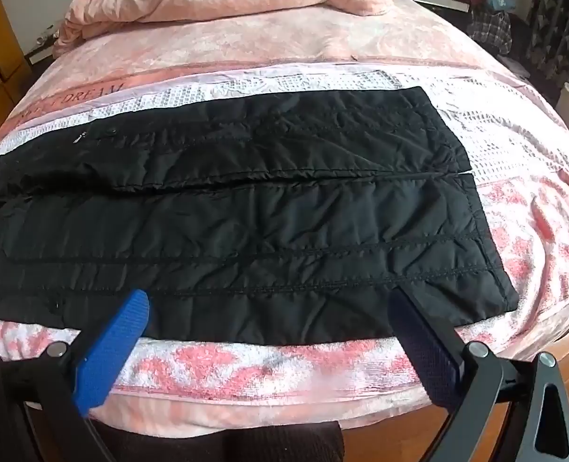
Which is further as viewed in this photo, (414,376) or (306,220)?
(306,220)

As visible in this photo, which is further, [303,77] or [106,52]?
[106,52]

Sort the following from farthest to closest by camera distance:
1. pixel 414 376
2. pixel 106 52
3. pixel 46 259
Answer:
pixel 106 52 > pixel 46 259 > pixel 414 376

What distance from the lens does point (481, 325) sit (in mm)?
259

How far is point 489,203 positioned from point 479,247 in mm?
97

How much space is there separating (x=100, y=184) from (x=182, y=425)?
344 mm

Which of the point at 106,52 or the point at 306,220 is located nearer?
the point at 306,220

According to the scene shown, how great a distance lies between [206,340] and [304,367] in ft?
0.343

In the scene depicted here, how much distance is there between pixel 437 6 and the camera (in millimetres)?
1248

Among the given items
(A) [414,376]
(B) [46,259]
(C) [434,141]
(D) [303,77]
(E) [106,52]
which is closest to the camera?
(A) [414,376]

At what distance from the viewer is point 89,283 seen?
1.018 ft

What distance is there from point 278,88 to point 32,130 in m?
0.666

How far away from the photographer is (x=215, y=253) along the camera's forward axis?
0.331m

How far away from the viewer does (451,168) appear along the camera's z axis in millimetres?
375

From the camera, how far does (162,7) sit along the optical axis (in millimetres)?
733

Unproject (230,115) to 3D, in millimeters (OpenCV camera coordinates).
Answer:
(-90, -193, 452)

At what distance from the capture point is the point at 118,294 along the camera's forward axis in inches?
12.02

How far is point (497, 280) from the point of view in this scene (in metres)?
0.275

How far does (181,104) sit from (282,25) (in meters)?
0.482

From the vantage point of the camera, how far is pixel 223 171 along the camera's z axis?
0.373 meters

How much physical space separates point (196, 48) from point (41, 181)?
0.543 meters

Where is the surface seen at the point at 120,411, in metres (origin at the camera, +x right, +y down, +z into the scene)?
(-0.163, 0.190, 0.219)

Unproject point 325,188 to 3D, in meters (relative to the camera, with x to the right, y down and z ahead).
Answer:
(0.053, -0.055, 0.368)
